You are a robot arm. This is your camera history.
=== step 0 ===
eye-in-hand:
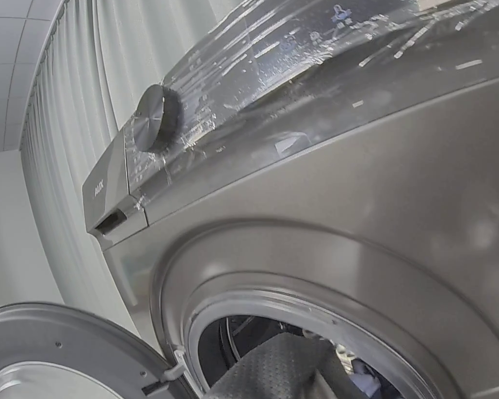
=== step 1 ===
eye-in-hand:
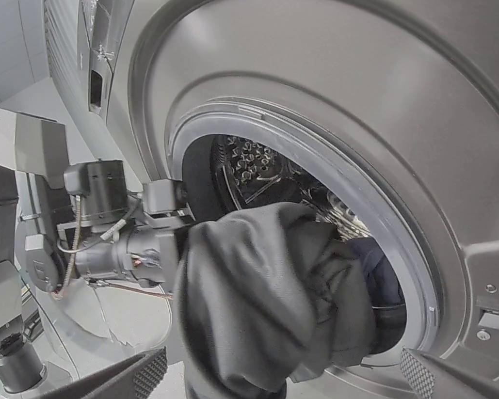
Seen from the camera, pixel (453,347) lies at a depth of 4.6 in.
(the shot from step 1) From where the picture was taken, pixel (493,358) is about 3.7 in away.
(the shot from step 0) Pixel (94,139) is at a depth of 55.1 in.
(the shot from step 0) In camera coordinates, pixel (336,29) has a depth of 4.5 in.
